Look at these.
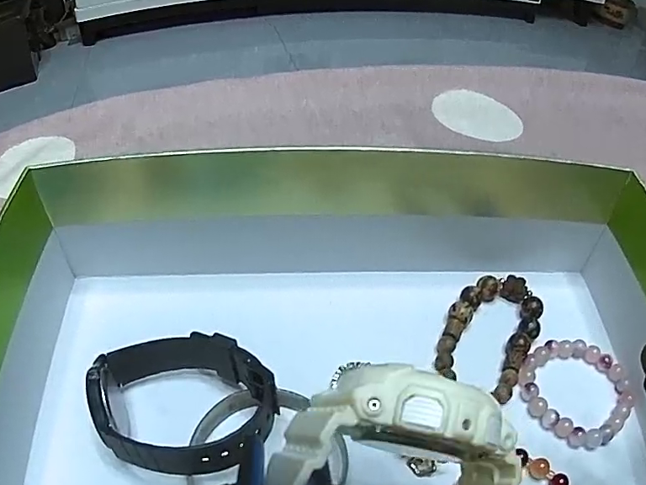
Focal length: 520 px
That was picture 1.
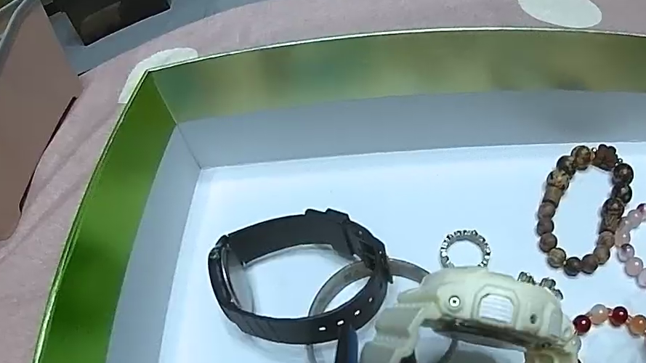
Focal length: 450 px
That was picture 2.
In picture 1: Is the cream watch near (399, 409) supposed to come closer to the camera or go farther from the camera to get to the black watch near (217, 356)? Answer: farther
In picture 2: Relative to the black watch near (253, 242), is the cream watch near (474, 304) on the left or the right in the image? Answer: right
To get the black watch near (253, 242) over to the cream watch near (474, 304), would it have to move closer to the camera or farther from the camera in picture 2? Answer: closer
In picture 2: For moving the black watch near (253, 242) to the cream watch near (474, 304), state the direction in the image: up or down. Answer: down
